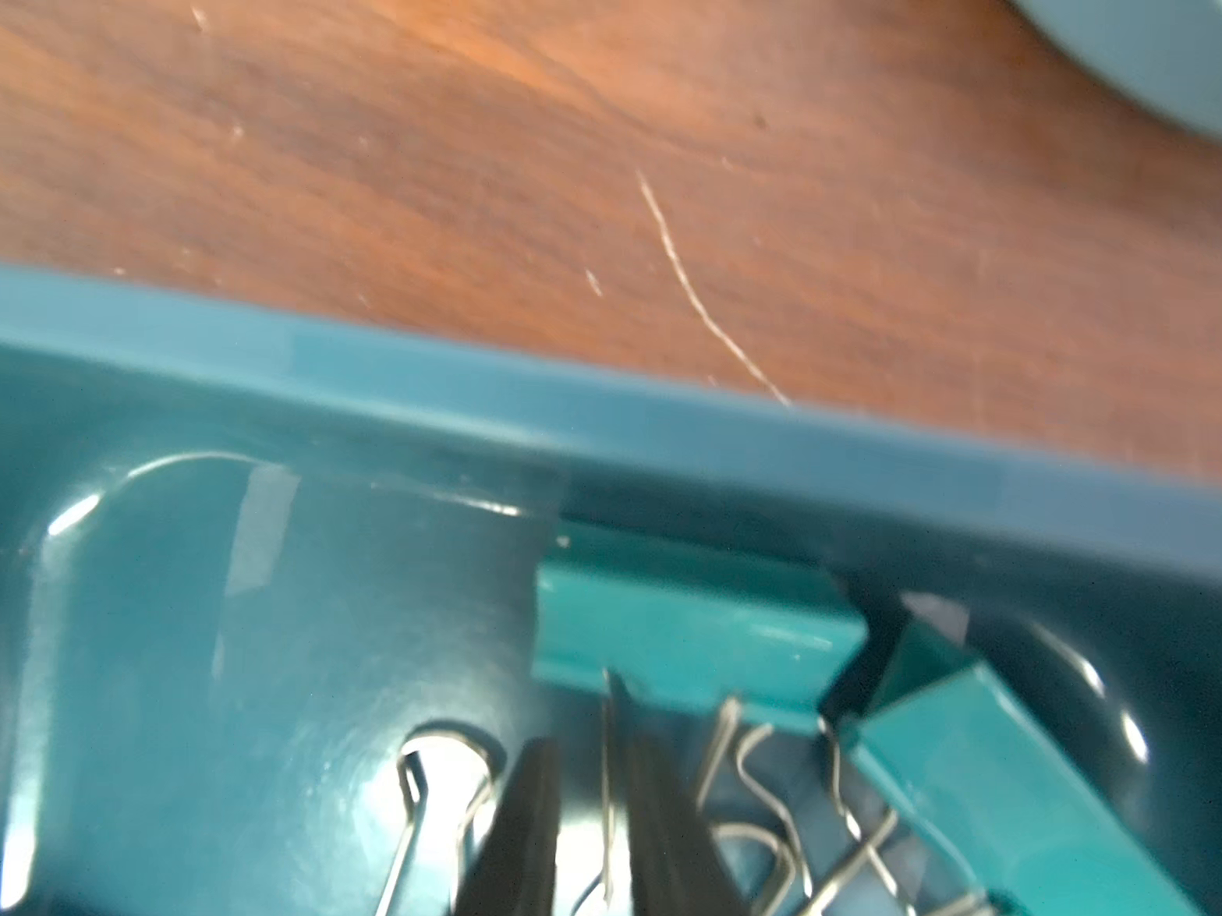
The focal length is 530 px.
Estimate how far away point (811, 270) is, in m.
0.104
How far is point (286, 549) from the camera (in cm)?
10.7
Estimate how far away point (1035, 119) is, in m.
0.101
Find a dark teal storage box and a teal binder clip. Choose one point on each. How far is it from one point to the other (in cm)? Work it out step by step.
Dark teal storage box: at (174, 531), depth ≈ 10.6 cm
Teal binder clip: at (954, 751), depth ≈ 8.7 cm
Gap across the image ≈ 14.7 cm
Depth gap = 10.6 - 8.7 = 1.9 cm
Straight-line distance = sqrt(gap across the image^2 + depth gap^2) = sqrt(14.7^2 + 1.9^2) = 14.8 cm
